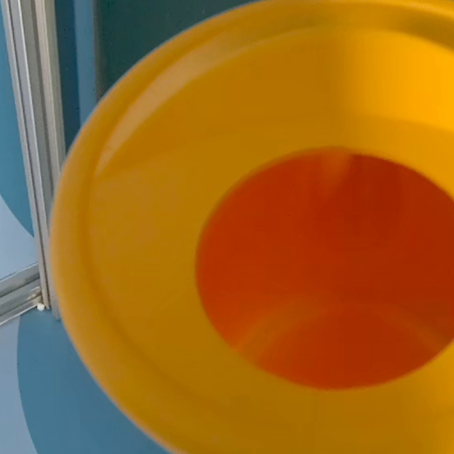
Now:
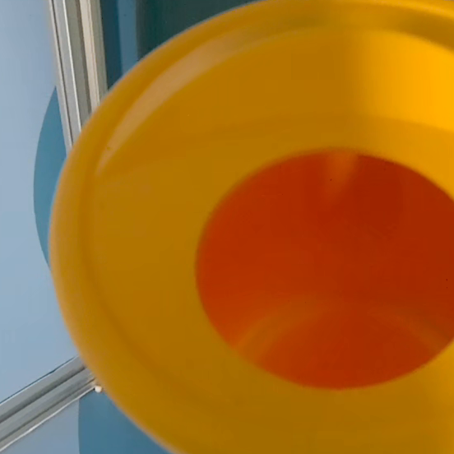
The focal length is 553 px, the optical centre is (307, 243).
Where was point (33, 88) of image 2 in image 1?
out of view
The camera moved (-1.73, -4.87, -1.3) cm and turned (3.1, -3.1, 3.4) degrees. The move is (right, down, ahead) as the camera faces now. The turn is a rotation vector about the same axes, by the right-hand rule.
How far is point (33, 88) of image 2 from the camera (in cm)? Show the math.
Same point in image 1: out of view, so can't triangulate
Depth by eye ≈ 47.7 cm
